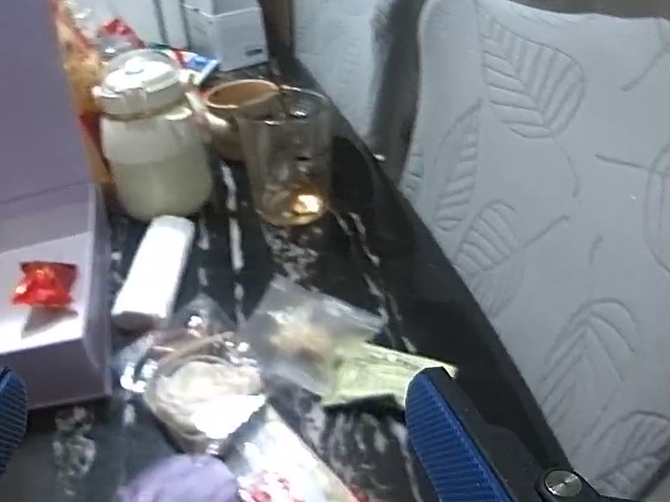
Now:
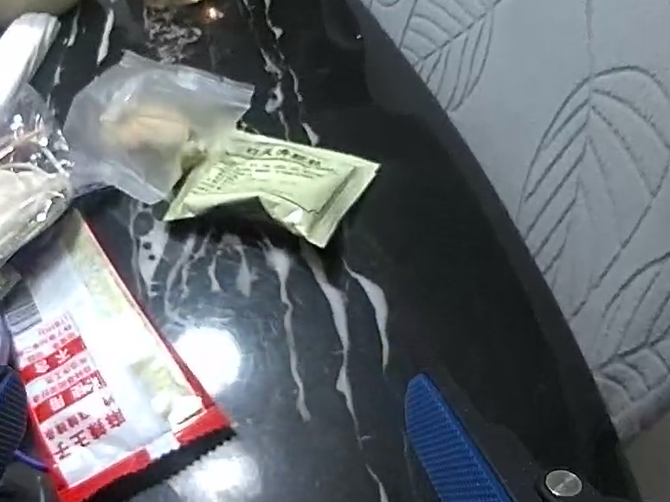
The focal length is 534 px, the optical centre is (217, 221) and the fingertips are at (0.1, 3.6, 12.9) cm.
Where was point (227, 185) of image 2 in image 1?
[365, 382]
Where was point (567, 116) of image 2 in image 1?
[572, 329]
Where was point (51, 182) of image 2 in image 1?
[244, 375]
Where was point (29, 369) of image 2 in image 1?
[252, 499]
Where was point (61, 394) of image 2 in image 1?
out of view
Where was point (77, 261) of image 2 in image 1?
[270, 431]
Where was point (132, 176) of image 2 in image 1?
[304, 375]
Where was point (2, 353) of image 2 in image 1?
[236, 490]
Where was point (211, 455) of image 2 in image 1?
out of view
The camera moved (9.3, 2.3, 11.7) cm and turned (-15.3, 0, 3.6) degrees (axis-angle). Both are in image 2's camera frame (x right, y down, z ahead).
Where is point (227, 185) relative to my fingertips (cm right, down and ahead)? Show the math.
Match in image 1: (365, 382)
Lens distortion: too large to triangulate
Estimated depth ~ 21.5 cm
Right of the camera = (x - centre x) * depth / focal length = (227 - 217) * 21.5 / 534 = 0.4 cm
Down from the camera = (y - centre y) * depth / focal length = (185 - 221) * 21.5 / 534 = -1.4 cm
From the fingertips = (right, down, depth) - fingertips = (0.4, -1.4, 21.5) - (0.1, 3.6, 12.9) = (0.3, -5.0, 8.6) cm
Between the fingers? no
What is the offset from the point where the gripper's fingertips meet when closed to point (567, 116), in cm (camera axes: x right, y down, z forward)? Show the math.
Match in image 1: (572, 329)
Lens distortion: too large to triangulate
Estimated depth ~ 20.3 cm
Right of the camera ~ 16.0 cm
Down from the camera ~ -4.8 cm
From the fingertips = (right, down, depth) - fingertips = (16.0, -4.8, 20.3) - (0.1, 3.6, 12.9) = (15.9, -8.4, 7.4) cm
Between the fingers? no
